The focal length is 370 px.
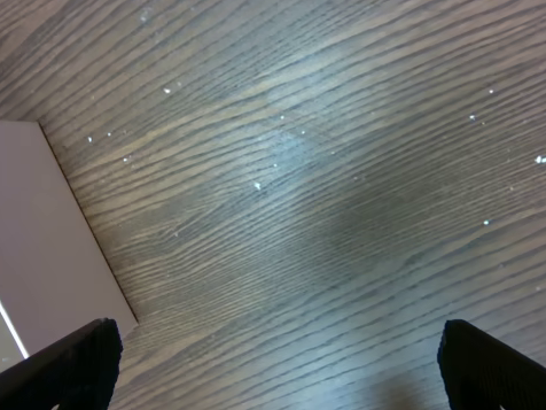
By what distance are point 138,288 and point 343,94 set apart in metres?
0.226

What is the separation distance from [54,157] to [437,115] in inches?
11.65

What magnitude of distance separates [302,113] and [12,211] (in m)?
0.206

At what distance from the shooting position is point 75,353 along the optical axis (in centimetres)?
7.6

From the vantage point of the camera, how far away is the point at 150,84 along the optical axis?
0.281 meters

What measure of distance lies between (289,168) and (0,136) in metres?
0.205

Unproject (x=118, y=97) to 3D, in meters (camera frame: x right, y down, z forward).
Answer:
(-0.119, -0.083, 0.287)

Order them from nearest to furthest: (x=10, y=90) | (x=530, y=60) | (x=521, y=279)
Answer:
1. (x=530, y=60)
2. (x=521, y=279)
3. (x=10, y=90)

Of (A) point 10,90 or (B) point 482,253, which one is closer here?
(B) point 482,253

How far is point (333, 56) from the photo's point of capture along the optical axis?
258 millimetres

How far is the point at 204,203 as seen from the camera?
291mm

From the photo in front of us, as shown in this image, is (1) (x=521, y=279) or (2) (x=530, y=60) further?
(1) (x=521, y=279)

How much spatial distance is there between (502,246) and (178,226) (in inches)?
9.53

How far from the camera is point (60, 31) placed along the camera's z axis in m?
0.285

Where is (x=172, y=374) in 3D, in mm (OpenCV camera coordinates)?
(-87, 147, 322)

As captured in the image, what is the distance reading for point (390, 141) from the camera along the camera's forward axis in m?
0.262

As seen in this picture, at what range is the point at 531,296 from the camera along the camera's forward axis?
0.266 m

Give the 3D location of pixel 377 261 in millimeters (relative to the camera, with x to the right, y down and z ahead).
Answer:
(79, 42, 278)

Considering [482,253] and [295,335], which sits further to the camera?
[295,335]

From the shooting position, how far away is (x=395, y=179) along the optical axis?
26.6 cm

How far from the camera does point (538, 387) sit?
6.0 cm

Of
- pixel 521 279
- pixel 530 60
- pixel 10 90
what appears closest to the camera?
pixel 530 60

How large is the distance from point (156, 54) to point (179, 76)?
0.078 feet
